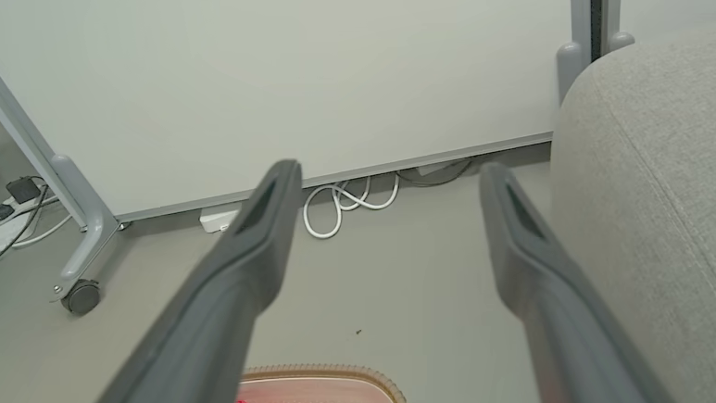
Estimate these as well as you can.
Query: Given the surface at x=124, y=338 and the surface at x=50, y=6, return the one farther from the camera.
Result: The surface at x=124, y=338
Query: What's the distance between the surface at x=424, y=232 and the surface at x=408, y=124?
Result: Approximately 0.193m
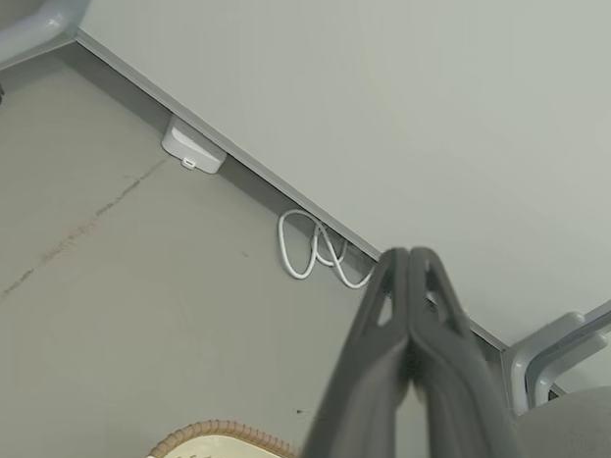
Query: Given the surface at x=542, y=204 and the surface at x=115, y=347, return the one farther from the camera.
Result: The surface at x=542, y=204
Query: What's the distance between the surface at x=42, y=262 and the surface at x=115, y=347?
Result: Approximately 0.125m
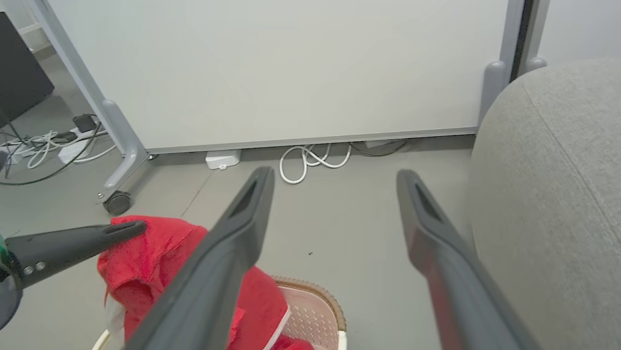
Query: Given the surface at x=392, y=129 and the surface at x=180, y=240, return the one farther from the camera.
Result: The surface at x=392, y=129
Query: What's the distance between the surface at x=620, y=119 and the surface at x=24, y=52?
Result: Approximately 2.422m
